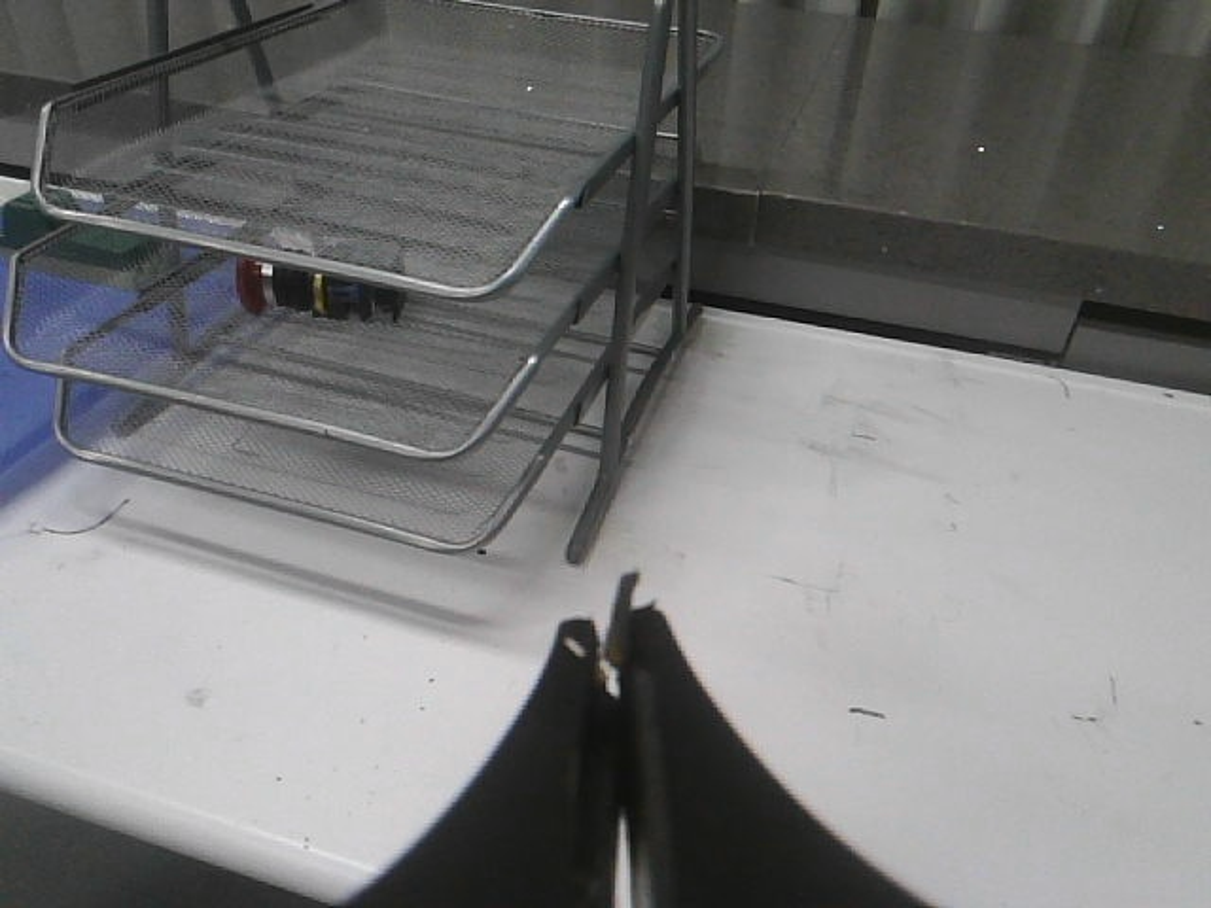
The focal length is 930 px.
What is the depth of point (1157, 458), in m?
0.579
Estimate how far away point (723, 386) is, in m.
0.621
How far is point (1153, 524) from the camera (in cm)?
52.7
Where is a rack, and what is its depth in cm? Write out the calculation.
Location: (460, 156)
Edges: (60, 228), (686, 286)
Size in the image = sqrt((686 - 60)^2 + (286 - 228)^2) = 629 px
Real size: about 35.5 cm
Distance = focal length * real size / size in the image = 930 * 35.5 / 629 = 52.5 cm
